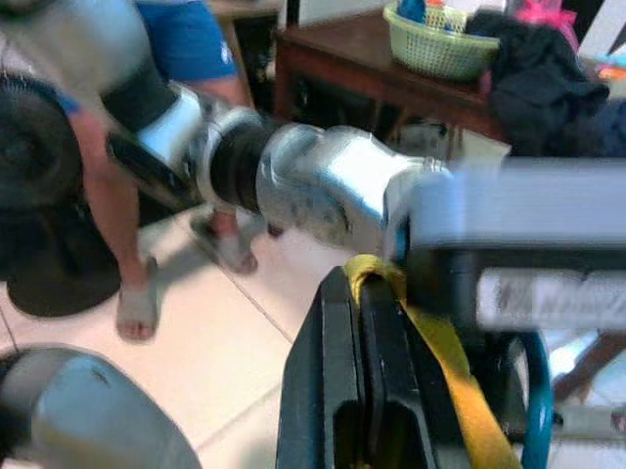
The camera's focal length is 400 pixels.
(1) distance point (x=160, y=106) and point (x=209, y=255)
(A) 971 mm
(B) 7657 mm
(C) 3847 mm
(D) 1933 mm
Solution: (A) 971 mm
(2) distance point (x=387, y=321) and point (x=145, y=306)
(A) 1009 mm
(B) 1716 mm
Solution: (A) 1009 mm
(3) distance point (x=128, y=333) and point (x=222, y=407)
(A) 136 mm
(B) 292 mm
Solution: (B) 292 mm
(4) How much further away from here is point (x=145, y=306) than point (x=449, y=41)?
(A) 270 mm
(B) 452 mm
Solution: (A) 270 mm
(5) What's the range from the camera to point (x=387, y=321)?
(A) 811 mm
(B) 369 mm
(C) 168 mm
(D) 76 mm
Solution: (D) 76 mm
